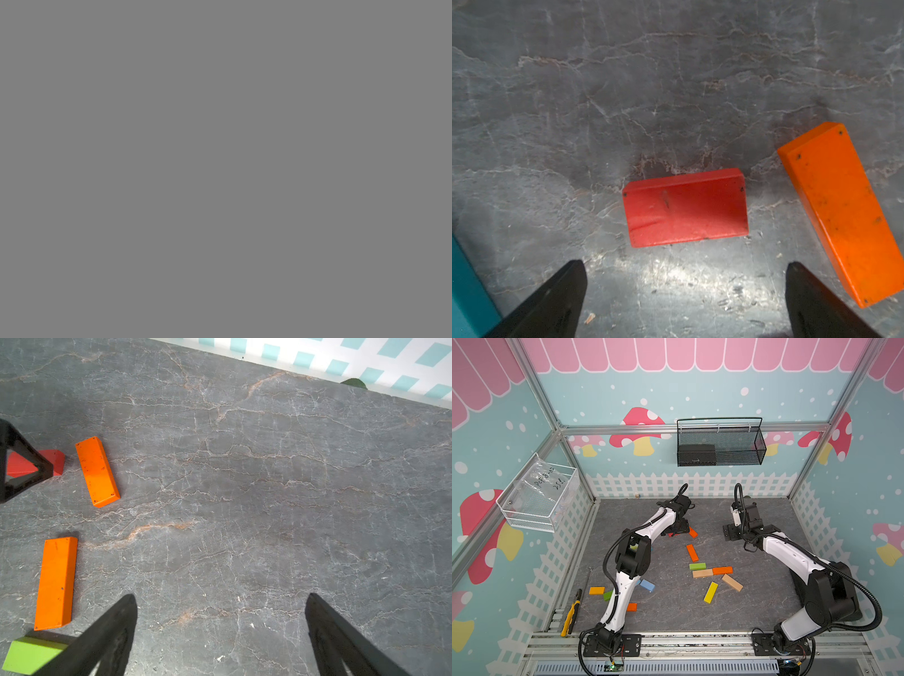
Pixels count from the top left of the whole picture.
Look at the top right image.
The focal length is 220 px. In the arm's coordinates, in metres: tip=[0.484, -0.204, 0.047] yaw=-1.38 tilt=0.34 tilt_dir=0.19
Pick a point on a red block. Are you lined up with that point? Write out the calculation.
Red block: pixel (684, 207)
Where the gripper would land: (682, 248)
Gap right in the image: about 0.002 m
Gap up in the image: about 0.021 m
Image right, in the arm's axes = (cos(yaw), sin(yaw)) = (cos(-1.38), sin(-1.38)) = (0.190, -0.982)
Image up, in the arm's axes = (-sin(yaw), cos(yaw)) = (0.982, 0.190)
Move = gap right * image right + gap up * image up = 0.002 * (0.190, -0.982) + 0.021 * (0.982, 0.190) = (0.021, 0.002) m
Target = tip + move = (0.484, -0.204) + (0.021, 0.002) = (0.505, -0.202) m
Length of the move = sqrt(0.021^2 + 0.002^2) = 0.021 m
Lined up (within 0.02 m)? 0.021 >= 0.02, so no
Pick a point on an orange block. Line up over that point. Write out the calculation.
Orange block: pixel (843, 215)
Where the gripper would land: (682, 248)
Gap right in the image: about 0.080 m
Gap up in the image: about 0.018 m
Image right, in the arm's axes = (cos(yaw), sin(yaw)) = (cos(-1.38), sin(-1.38)) = (0.190, -0.982)
Image up, in the arm's axes = (-sin(yaw), cos(yaw)) = (0.982, 0.190)
Move = gap right * image right + gap up * image up = 0.080 * (0.190, -0.982) + 0.018 * (0.982, 0.190) = (0.033, -0.075) m
Target = tip + move = (0.484, -0.204) + (0.033, -0.075) = (0.517, -0.279) m
Length of the move = sqrt(0.033^2 + (-0.075)^2) = 0.082 m
Lined up before moving (within 0.02 m)? 0.082 >= 0.02, so no
